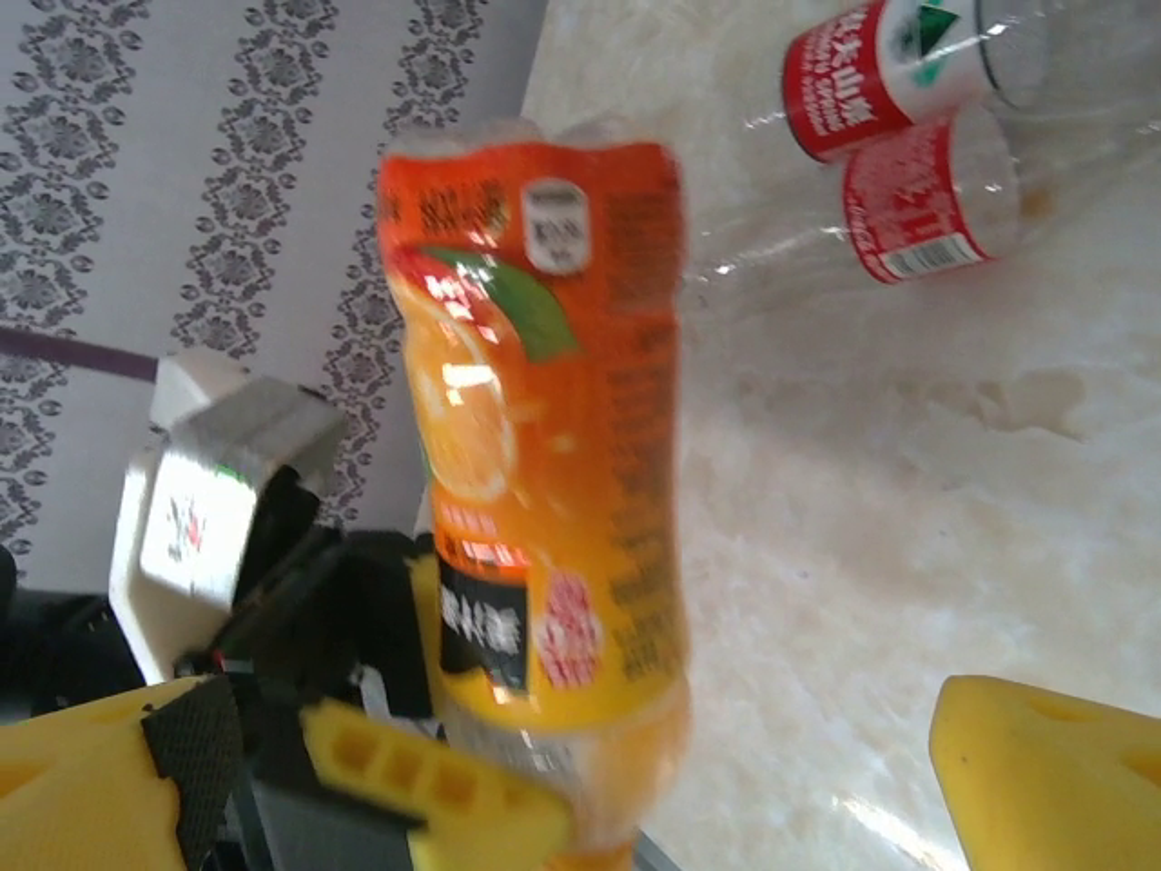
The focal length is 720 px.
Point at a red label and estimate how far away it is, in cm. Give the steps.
Location: (900, 200)
Edges: (891, 138), (926, 273)
Apparent size = sqrt((926 - 891)**2 + (273 - 138)**2) = 139 px
Real size ~ 5.6 cm
Distance from the camera = focal length * real size / apparent size = 720 * 5.6 / 139 = 29.0 cm
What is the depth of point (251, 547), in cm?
15.9
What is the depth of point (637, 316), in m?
0.138
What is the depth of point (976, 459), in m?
0.296
